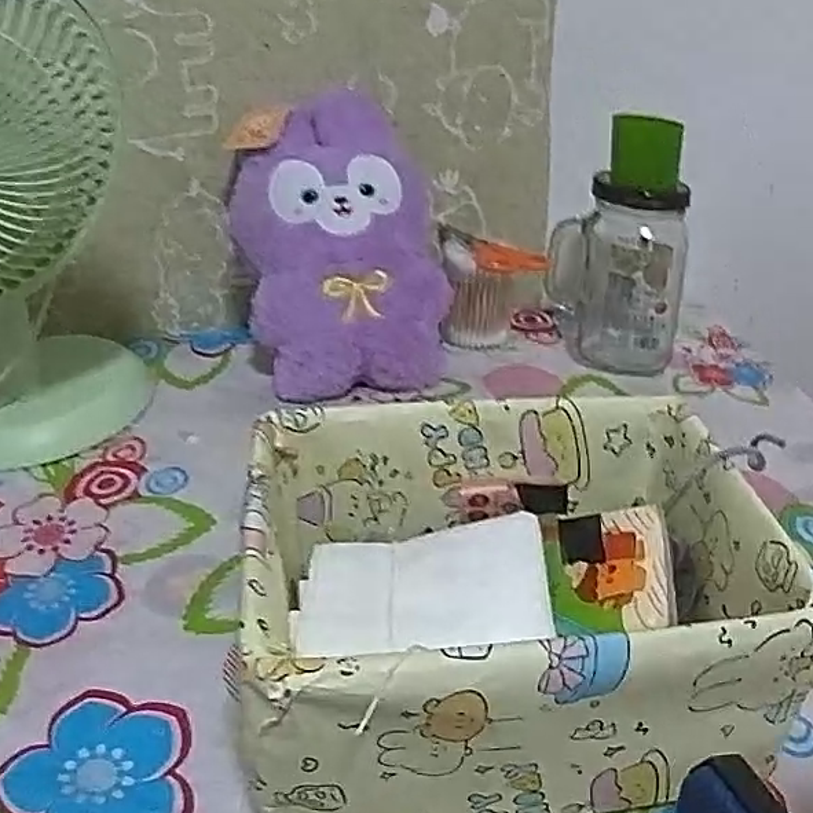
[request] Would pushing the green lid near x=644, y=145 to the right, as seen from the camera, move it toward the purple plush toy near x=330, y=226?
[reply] no
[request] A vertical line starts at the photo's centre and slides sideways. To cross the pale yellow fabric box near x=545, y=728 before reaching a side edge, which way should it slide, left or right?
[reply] right
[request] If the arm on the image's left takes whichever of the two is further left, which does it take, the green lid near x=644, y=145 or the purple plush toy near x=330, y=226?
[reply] the purple plush toy
